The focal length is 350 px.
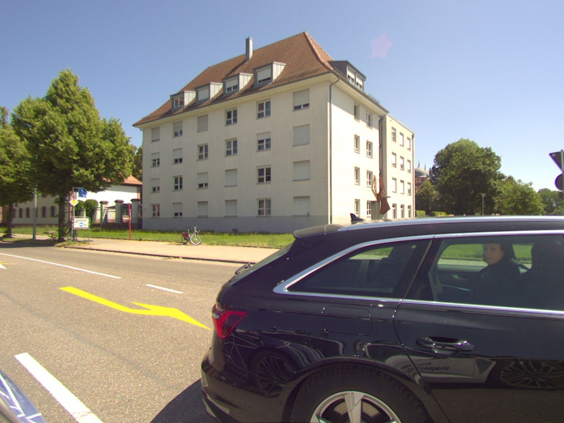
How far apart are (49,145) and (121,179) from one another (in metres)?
4.73

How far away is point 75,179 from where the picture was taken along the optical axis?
857 inches

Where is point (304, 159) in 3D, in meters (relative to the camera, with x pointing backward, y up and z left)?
(-27.05, 3.93, -1.72)

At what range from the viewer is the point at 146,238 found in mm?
25501

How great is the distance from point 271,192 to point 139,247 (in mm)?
11596

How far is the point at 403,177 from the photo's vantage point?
4008cm

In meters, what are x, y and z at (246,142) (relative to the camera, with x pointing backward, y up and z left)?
(-30.57, 5.83, 3.10)

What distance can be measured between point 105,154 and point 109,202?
34.7 meters

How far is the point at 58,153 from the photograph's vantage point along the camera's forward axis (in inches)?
836

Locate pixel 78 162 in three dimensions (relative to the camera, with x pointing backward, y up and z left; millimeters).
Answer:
(-21976, 2957, 12657)

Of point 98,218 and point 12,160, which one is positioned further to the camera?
point 98,218

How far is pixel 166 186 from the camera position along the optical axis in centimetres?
3691

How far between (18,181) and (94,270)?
22.3 m

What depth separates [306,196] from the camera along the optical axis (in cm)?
2688

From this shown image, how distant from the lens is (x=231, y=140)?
31.6 meters

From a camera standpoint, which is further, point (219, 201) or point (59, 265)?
point (219, 201)

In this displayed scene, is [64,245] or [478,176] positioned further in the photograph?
[478,176]

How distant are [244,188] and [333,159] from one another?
870cm

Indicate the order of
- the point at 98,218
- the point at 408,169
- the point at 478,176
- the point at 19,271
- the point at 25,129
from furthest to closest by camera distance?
the point at 478,176 > the point at 98,218 > the point at 408,169 > the point at 25,129 > the point at 19,271

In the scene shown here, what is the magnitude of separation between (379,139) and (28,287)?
31.5m

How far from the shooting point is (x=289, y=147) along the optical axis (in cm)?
2788

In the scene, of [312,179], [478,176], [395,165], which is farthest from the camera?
[478,176]

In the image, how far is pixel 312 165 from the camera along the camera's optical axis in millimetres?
26734
